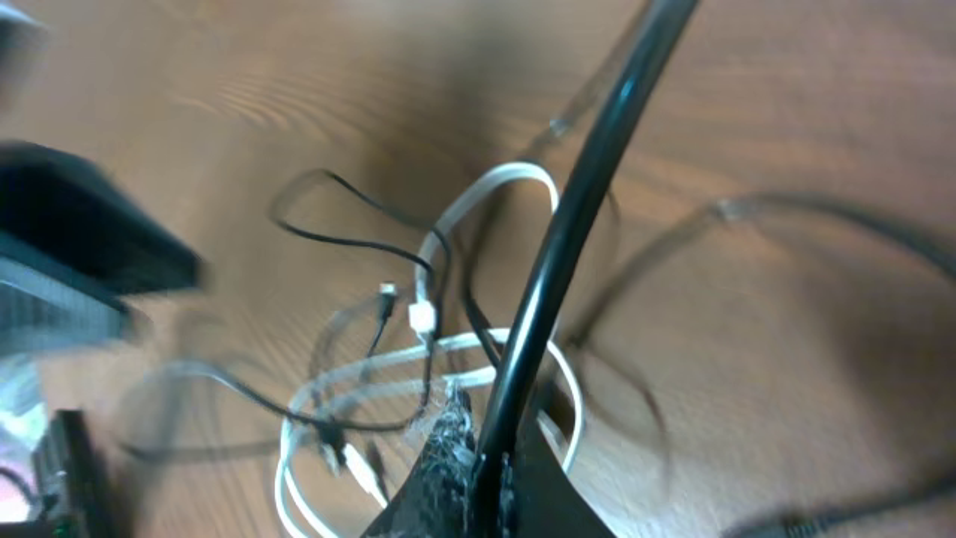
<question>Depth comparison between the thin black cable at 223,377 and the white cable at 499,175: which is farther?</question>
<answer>thin black cable</answer>
